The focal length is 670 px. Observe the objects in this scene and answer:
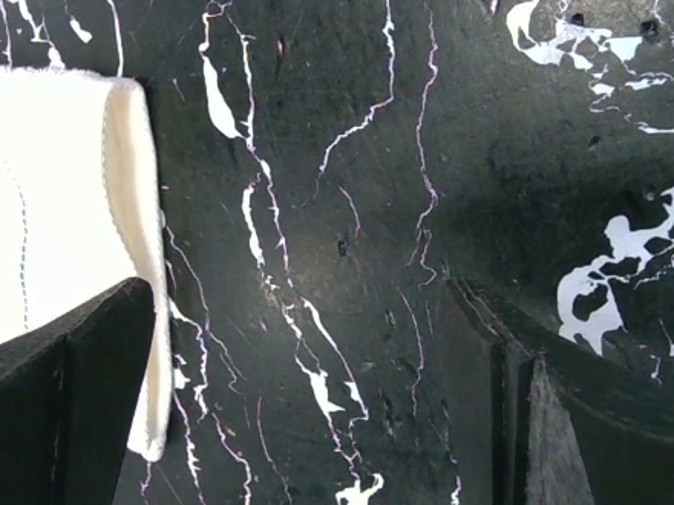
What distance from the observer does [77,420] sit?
9.5 cm

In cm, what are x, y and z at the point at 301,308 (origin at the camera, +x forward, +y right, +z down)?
(21.8, -1.2, 1.8)

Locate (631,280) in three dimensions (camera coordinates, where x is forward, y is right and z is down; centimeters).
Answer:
(16.5, 7.3, 0.7)

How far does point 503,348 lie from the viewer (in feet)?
0.33

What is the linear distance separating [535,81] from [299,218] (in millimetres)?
82

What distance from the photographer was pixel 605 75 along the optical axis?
15.3 cm

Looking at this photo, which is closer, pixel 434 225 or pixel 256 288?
pixel 434 225

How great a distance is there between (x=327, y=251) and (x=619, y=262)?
84mm

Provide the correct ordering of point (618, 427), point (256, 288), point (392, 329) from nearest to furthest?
point (618, 427) < point (392, 329) < point (256, 288)

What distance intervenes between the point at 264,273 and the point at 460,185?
0.248ft

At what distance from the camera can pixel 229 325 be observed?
23.6 cm

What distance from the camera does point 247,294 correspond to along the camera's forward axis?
0.23 metres

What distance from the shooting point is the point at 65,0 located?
0.23m

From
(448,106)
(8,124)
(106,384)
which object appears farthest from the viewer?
(8,124)

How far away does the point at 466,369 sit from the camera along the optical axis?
0.351 feet

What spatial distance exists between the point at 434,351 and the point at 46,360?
0.13 meters

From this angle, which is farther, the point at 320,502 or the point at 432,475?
the point at 320,502

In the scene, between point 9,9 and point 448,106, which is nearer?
point 448,106

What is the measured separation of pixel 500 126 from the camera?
0.554 feet

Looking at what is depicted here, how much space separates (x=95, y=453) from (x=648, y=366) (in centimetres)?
13.3

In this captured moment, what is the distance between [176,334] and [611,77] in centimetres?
17.3

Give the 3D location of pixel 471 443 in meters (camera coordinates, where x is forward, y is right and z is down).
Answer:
(0.106, 0.021, 0.030)

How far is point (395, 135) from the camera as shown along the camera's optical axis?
183 mm
